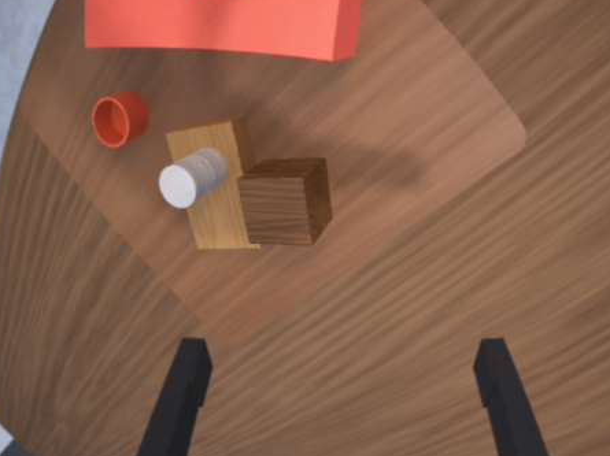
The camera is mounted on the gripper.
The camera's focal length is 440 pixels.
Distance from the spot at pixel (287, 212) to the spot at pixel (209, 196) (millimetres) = 63
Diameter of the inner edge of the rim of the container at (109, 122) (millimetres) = 30
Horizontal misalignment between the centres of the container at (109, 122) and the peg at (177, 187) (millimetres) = 79
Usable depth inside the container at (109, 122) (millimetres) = 17
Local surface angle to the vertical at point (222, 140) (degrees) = 90
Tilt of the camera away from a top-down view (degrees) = 33
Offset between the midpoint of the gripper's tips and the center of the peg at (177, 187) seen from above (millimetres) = 115
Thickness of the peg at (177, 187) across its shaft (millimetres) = 24
